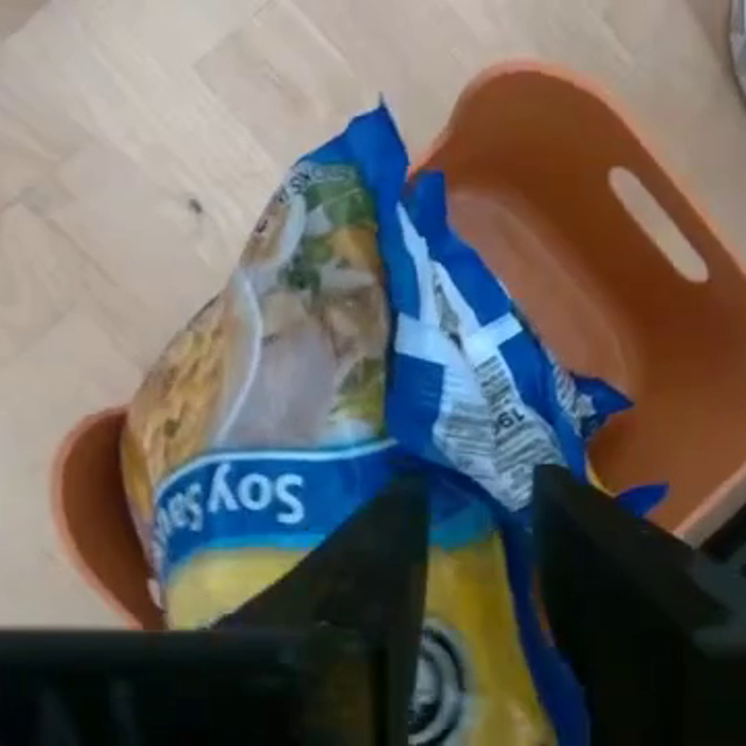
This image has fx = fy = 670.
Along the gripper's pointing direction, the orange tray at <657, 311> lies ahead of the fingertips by 14.2 centimetres.
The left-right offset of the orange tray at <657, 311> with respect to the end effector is 8.0 centimetres to the right.
